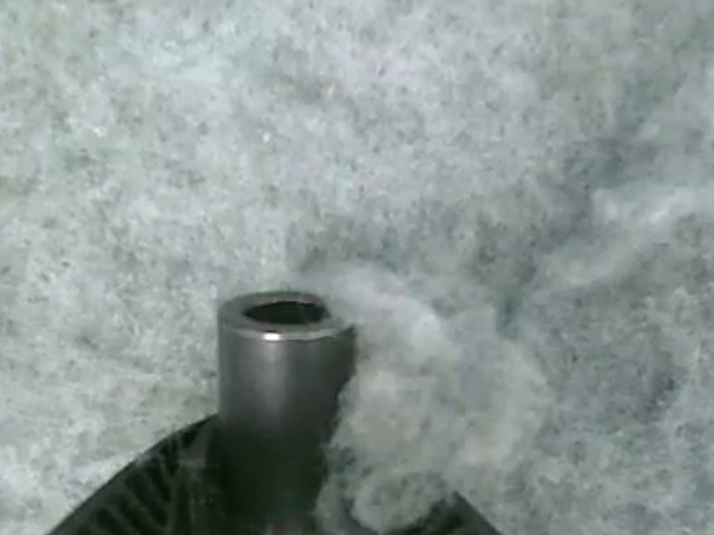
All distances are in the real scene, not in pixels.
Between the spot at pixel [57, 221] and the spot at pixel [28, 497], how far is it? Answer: about 44 millimetres
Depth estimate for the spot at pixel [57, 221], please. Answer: about 128 millimetres
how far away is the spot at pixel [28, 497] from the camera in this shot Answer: about 127 millimetres
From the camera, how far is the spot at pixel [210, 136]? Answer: about 131 millimetres
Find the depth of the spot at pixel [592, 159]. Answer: about 137 millimetres
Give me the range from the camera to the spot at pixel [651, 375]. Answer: about 138 millimetres
